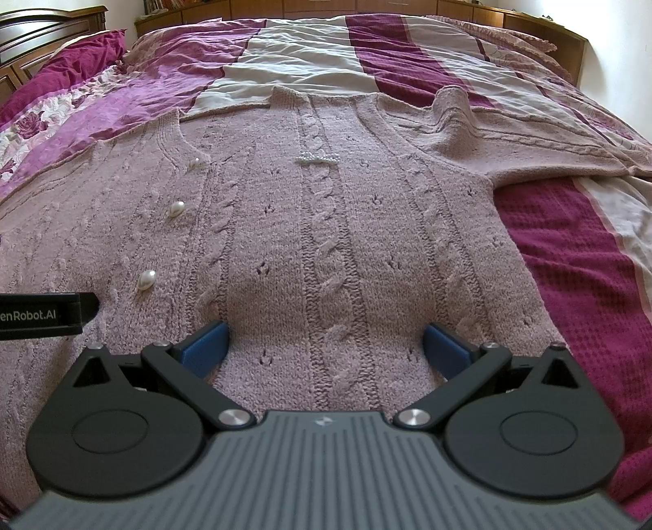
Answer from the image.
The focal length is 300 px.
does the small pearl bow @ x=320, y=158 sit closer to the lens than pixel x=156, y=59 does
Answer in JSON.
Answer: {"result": true}
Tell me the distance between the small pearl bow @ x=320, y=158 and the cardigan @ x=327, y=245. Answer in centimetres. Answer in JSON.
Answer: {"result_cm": 10.2}
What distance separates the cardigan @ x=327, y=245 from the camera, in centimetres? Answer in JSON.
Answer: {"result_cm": 17.0}
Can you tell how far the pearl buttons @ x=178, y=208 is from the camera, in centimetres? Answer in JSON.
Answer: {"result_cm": 20.0}
